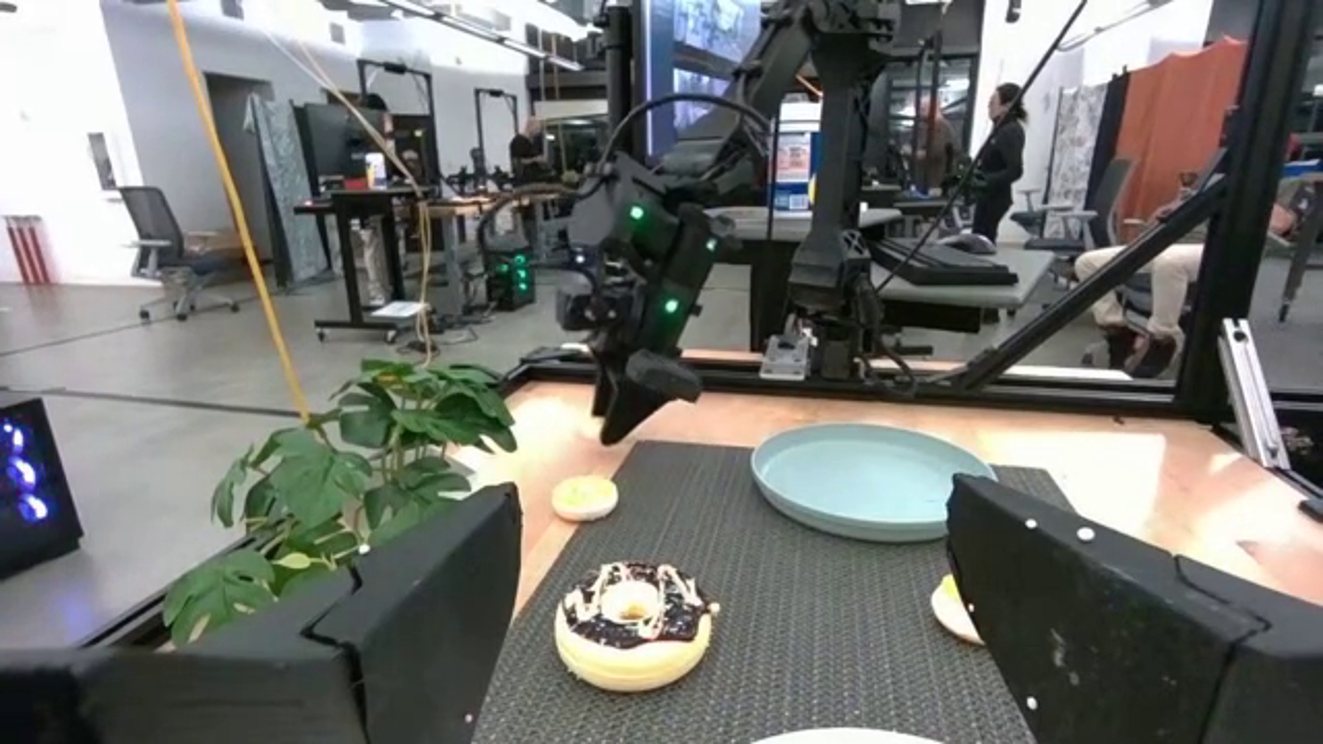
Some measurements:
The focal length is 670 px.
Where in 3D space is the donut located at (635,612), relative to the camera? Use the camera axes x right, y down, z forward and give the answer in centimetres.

(-1.7, 12.2, 35.1)

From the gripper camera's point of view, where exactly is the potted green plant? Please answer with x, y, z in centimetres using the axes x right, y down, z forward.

(-17.1, 5.3, 36.2)

